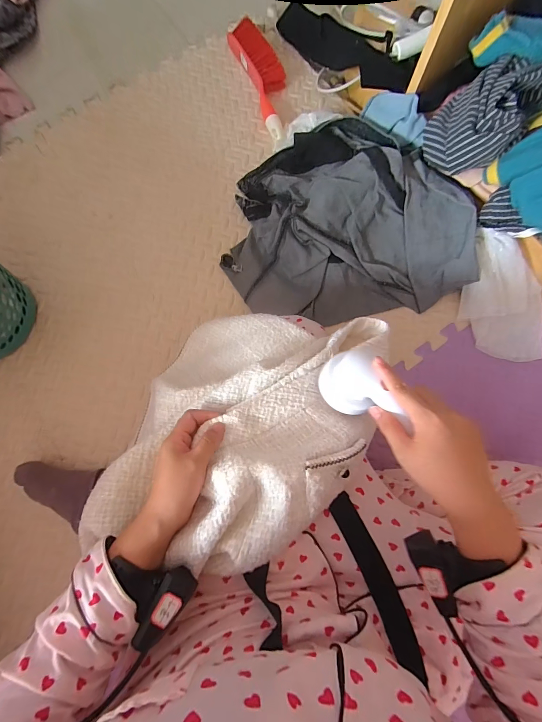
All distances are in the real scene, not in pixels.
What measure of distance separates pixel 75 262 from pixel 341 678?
2.468 ft

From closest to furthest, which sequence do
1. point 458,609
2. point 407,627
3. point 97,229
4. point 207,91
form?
point 458,609 → point 407,627 → point 97,229 → point 207,91

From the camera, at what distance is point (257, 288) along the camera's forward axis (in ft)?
2.110

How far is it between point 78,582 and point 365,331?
44.1 cm

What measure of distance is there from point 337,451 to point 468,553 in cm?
14.7

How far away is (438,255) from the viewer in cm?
61.6

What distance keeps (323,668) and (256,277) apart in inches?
22.16

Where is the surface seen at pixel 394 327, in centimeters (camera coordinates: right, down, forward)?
(24.0, -6.5, 64.4)

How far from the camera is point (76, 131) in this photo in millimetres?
748

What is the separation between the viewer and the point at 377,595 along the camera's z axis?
0.408 m

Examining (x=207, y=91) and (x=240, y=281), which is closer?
(x=240, y=281)

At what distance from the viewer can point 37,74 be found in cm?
79.6

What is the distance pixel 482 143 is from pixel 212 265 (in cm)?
49.7

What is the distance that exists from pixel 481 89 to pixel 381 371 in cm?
50.2

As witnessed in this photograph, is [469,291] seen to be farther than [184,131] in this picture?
No

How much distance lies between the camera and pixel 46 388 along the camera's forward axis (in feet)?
2.039

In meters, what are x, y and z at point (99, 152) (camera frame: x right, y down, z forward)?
(-0.375, -0.455, 0.724)

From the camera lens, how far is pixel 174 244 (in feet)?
2.221

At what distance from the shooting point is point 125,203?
698mm

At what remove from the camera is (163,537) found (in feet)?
1.104

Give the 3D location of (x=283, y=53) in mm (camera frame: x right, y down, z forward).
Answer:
(30, -732, 790)

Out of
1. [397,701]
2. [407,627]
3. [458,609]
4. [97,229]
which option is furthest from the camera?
[97,229]

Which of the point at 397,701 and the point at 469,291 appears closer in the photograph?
the point at 397,701
